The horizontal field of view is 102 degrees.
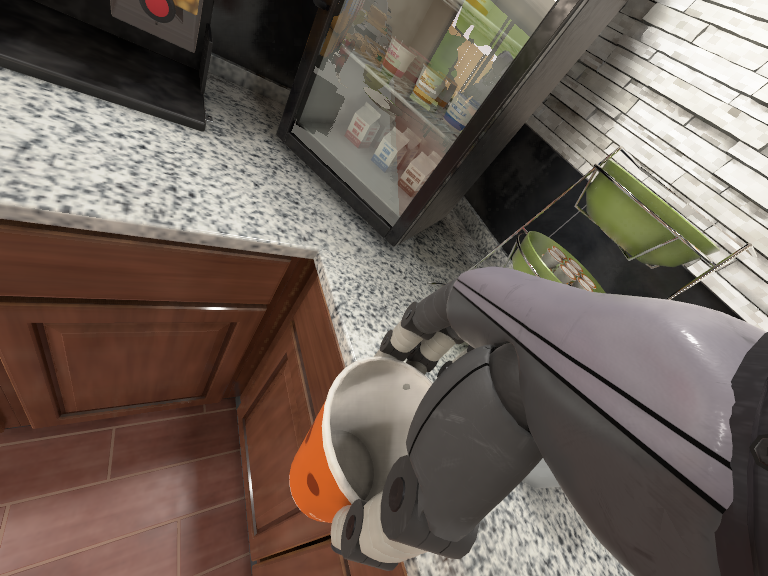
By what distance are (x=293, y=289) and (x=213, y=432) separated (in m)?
0.744

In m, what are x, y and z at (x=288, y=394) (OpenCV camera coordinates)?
(-0.225, 0.251, 0.738)

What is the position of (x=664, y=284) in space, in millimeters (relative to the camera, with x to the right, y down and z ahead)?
(618, -8, 690)

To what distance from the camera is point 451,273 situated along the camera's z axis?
2.756 ft

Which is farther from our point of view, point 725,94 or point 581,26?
point 725,94

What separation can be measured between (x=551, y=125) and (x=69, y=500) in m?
1.702

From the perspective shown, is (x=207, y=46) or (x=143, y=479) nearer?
(x=207, y=46)

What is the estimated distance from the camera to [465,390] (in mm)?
74

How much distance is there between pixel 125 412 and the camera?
90.7cm

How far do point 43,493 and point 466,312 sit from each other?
1.303 meters

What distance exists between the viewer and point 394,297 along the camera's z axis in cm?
64.4

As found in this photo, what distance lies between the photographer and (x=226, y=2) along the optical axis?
75.4cm

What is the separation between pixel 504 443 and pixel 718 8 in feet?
3.528

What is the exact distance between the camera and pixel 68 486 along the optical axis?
86.4 centimetres

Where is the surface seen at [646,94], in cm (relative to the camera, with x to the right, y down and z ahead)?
(61.6, -45.4, 73.5)

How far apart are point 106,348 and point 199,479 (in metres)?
0.611

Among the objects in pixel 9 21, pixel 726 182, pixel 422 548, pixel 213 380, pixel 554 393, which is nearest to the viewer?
pixel 554 393

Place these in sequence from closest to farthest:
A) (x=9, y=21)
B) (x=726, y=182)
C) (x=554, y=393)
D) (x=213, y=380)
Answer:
(x=554, y=393) → (x=9, y=21) → (x=726, y=182) → (x=213, y=380)

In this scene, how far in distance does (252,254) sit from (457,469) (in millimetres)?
602

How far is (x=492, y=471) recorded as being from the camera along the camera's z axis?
0.070m

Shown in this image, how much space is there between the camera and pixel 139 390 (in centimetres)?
83.8

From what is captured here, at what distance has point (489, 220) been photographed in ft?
3.456

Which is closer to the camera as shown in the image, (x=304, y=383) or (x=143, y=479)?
(x=304, y=383)
